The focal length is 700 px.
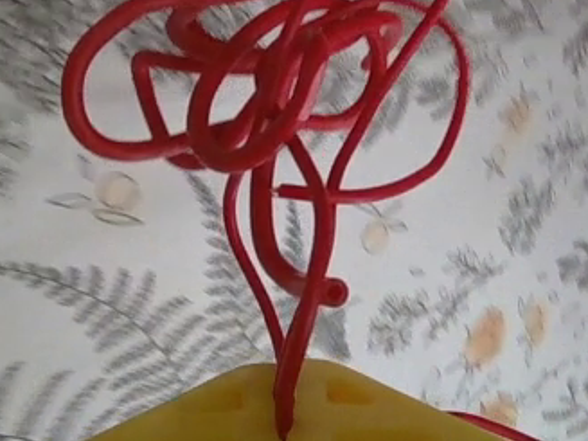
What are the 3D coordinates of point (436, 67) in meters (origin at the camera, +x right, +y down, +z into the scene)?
(0.037, -0.040, 0.182)

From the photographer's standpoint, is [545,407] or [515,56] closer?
[515,56]

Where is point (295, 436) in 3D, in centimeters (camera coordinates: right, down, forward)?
(0.0, 2.2, 7.4)

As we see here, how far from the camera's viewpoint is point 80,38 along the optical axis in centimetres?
11.5

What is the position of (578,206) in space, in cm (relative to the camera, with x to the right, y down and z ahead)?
(9.7, -0.5, 24.3)

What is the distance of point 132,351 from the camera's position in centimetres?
14.6

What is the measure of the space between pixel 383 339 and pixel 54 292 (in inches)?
3.75

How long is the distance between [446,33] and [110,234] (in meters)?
0.101

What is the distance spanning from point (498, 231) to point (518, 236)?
11 millimetres

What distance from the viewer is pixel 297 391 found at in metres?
0.083

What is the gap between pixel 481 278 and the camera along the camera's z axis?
0.217 meters

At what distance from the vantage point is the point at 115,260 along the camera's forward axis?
0.139 metres

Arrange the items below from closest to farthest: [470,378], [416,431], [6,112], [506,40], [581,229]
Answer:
1. [416,431]
2. [6,112]
3. [506,40]
4. [470,378]
5. [581,229]

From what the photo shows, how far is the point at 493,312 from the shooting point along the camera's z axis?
8.85 inches

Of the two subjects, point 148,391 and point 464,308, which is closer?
point 148,391

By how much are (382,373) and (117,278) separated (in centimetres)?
8.8

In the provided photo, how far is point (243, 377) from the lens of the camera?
8.7cm

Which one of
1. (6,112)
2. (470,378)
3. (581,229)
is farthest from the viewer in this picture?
(581,229)

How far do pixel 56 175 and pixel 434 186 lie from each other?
0.345 feet

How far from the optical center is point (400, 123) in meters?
0.179

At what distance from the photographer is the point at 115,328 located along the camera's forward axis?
5.62 inches

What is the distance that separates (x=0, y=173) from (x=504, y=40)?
0.142 m

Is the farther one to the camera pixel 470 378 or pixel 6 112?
pixel 470 378
